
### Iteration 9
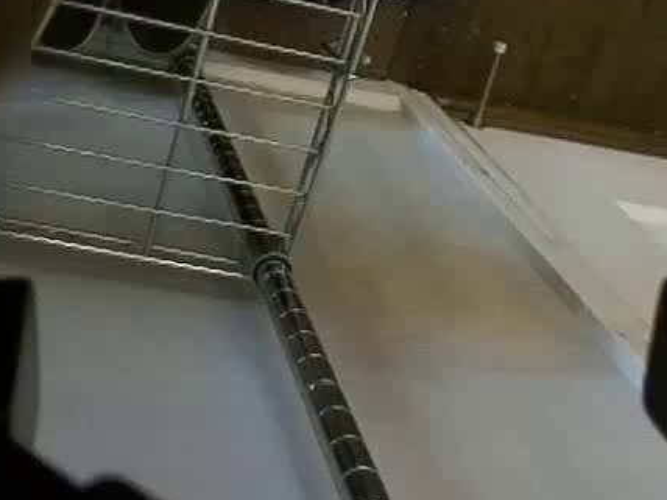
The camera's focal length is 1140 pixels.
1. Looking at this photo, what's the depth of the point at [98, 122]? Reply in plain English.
Along the camera's viewing axis, the point at [98, 122] is 0.993 meters out.
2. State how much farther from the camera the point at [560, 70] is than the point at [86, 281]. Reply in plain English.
The camera's distance to the point at [560, 70] is greater than its distance to the point at [86, 281] by 0.764 meters.
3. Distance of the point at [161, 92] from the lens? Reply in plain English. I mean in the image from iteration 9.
Relative to the camera, the point at [161, 92] sits at a depth of 1.121 meters.

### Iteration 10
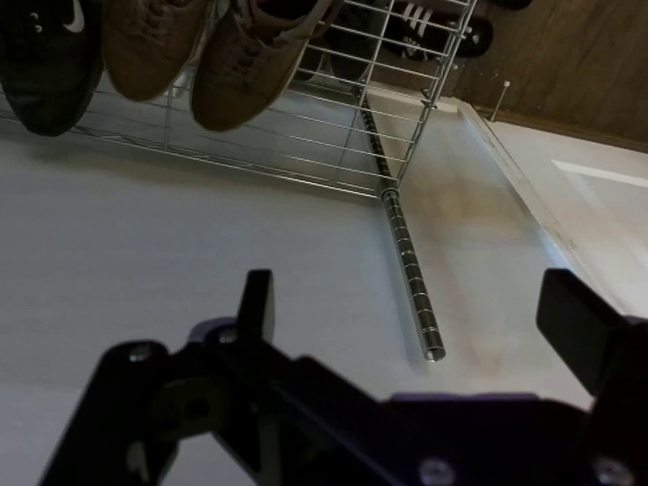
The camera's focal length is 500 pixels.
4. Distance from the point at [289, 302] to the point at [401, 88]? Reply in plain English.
The actual distance between the point at [401, 88] and the point at [289, 302] is close to 0.856 meters.
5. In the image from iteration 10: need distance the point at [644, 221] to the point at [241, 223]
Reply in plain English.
The point at [644, 221] and the point at [241, 223] are 0.857 meters apart.
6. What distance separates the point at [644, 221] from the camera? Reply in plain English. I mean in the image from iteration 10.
The estimated depth of the point at [644, 221] from the camera is 1.028 meters.
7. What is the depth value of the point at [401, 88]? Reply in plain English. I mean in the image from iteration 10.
Judging by eye, the point at [401, 88] is 1.238 meters from the camera.
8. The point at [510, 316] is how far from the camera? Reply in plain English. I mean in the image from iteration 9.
Along the camera's viewing axis, the point at [510, 316] is 0.909 meters out.
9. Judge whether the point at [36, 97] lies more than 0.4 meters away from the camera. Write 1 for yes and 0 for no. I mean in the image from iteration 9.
1
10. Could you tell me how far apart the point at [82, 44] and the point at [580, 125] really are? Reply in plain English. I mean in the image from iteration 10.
The actual distance between the point at [82, 44] and the point at [580, 125] is close to 1.303 meters.
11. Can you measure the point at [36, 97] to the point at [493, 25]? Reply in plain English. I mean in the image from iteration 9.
Measured point to point, the point at [36, 97] and the point at [493, 25] are 0.665 meters apart.
